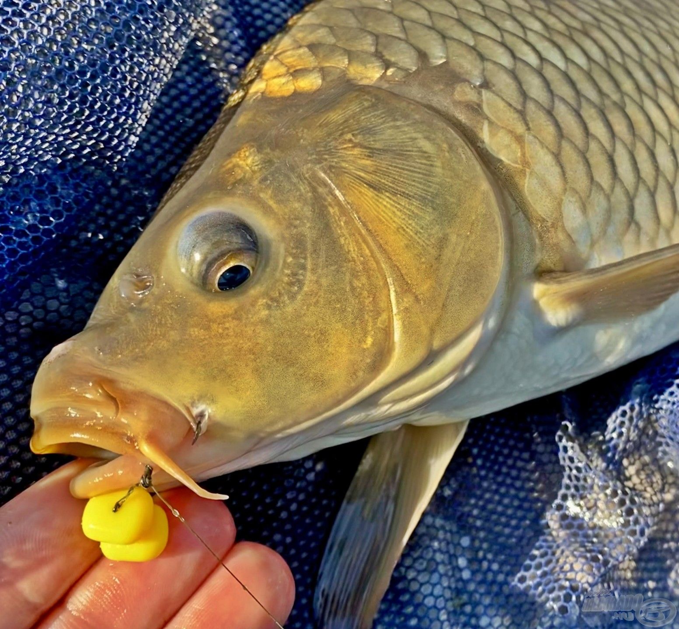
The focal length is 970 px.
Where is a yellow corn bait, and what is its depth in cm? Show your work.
Pixel: (126, 525)
Edge pixels: (84, 509), (167, 539)
Span in pixels = √((167 − 84)² + (539 − 509)²) = 88 px
Physical span ≈ 1.6 cm
Depth = focal length × physical span / span in pixels = 970 × 1.6 / 88 = 17.6 cm
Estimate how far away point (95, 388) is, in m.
0.161
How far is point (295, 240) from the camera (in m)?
0.173
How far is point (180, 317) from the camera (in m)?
0.166
